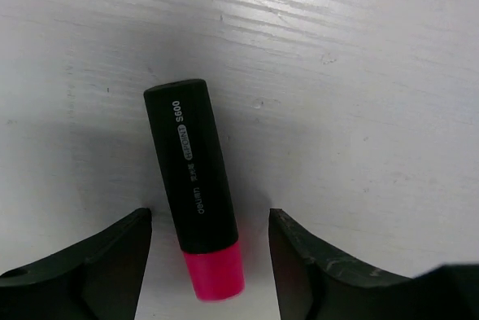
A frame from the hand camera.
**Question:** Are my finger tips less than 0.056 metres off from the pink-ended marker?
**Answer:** Yes.

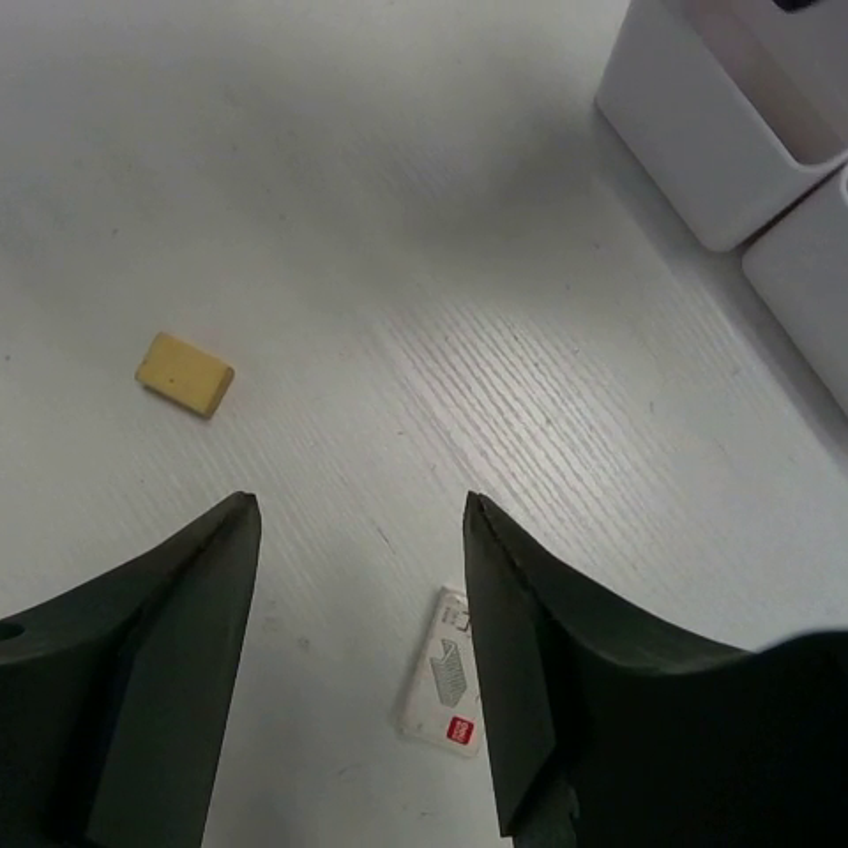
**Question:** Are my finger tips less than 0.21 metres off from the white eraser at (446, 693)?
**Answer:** Yes.

